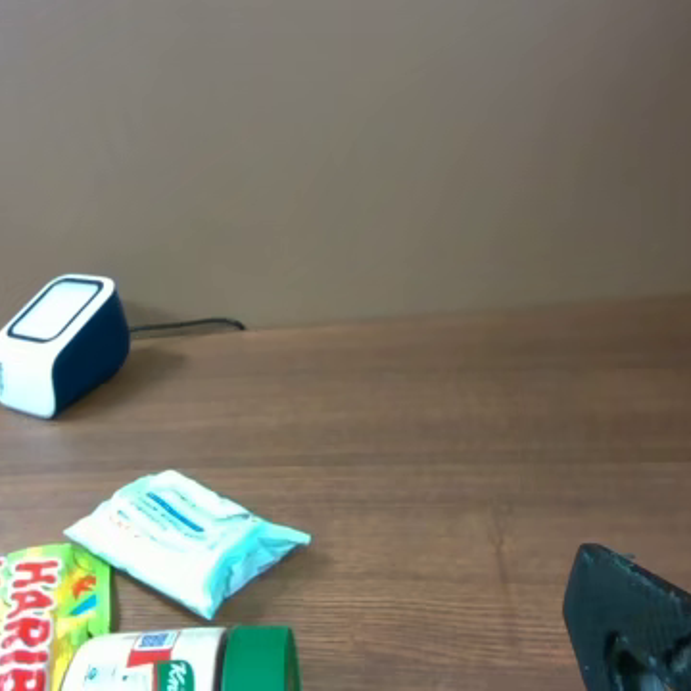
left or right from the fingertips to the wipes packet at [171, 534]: left
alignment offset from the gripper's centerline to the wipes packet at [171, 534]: 5.4 centimetres to the left; 16.9 centimetres down
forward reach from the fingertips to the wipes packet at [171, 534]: 19.8 centimetres
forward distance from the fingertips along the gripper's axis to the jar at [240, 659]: 8.3 centimetres
